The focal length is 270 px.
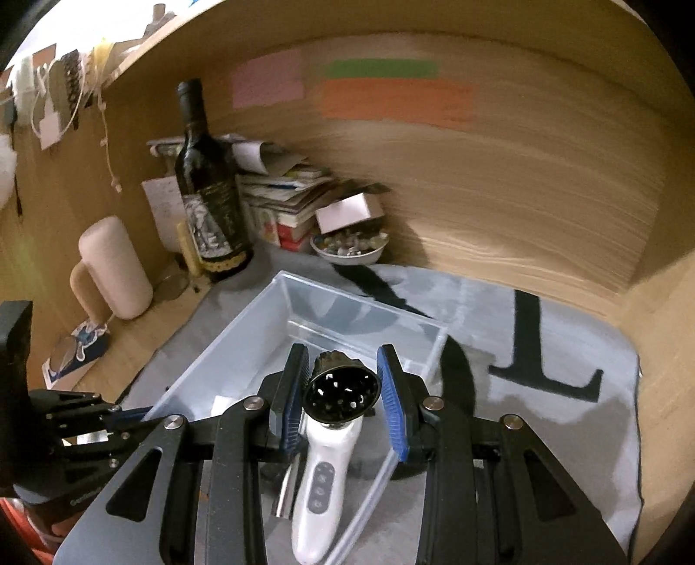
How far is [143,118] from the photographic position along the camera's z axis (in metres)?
0.281

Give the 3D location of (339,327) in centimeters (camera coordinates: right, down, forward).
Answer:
(-0.1, 3.9, 26.7)

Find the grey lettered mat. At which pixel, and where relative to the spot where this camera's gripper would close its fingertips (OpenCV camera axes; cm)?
(543, 330), offset (26.0, 1.8, 14.1)

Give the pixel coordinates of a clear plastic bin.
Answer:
(360, 300)

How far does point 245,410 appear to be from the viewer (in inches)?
2.76

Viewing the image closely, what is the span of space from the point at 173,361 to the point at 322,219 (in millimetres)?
267

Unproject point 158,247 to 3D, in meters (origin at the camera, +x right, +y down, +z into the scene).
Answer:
(-0.334, -0.075, 0.404)

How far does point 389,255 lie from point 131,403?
0.431 m

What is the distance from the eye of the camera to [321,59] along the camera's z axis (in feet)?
0.907

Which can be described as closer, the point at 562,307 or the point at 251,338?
the point at 251,338

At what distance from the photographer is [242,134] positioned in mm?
405

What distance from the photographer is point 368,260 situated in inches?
13.97

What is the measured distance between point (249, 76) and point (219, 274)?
336 millimetres

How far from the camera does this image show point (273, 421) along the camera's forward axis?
0.069 metres

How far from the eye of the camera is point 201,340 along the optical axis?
0.293 meters

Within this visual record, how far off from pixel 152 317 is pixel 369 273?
335 millimetres

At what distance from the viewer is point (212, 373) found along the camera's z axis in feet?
0.651

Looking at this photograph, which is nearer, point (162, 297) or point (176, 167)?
point (176, 167)
